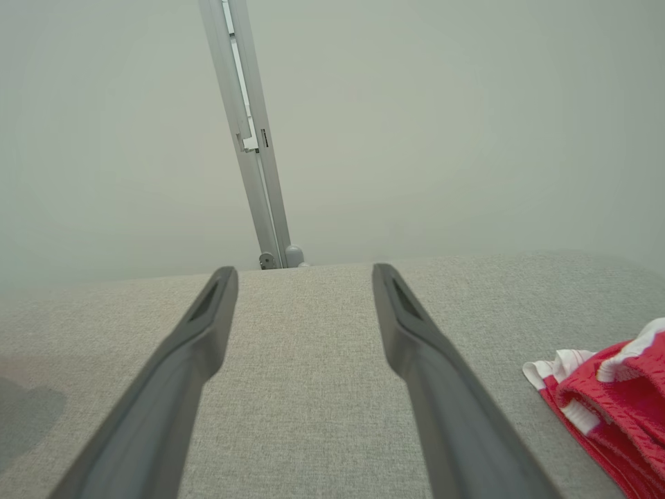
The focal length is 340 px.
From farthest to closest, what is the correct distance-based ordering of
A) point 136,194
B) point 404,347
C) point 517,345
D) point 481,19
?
point 136,194 > point 481,19 > point 517,345 > point 404,347

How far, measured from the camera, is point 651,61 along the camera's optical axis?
584mm

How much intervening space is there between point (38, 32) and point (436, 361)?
2.842ft

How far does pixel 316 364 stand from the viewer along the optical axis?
0.292 m

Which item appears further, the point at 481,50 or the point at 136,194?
the point at 136,194

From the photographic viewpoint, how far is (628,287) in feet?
1.207

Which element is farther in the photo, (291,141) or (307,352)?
(291,141)

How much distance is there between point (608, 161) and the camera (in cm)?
66.6

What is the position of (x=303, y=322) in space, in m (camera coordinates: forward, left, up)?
(0.343, 0.029, -0.074)

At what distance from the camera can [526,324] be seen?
320mm

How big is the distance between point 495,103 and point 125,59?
675mm

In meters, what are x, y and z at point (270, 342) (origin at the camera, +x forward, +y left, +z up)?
(0.321, 0.059, -0.088)

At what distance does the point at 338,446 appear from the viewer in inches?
9.04

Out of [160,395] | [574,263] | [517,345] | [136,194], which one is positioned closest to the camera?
[160,395]

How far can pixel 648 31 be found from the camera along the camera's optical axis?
1.850 feet

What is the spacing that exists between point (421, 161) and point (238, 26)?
0.410 m

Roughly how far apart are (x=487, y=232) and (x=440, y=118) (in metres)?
0.259

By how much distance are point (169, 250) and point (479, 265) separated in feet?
2.175

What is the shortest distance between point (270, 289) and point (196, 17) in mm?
498

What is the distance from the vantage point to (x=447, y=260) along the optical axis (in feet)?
1.445

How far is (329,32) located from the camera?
575 mm

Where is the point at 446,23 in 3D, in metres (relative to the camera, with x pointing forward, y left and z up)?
(0.567, -0.184, 0.367)

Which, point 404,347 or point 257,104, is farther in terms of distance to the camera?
point 257,104
